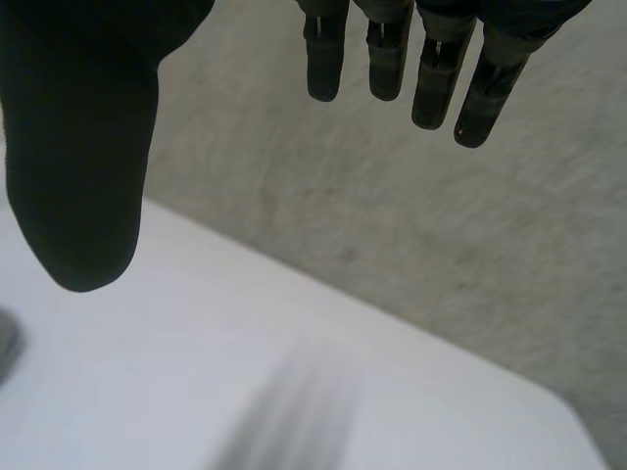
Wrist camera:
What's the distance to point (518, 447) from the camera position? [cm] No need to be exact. 50 centimeters
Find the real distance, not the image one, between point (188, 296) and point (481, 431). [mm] 444 millimeters
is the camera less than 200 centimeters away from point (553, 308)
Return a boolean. true
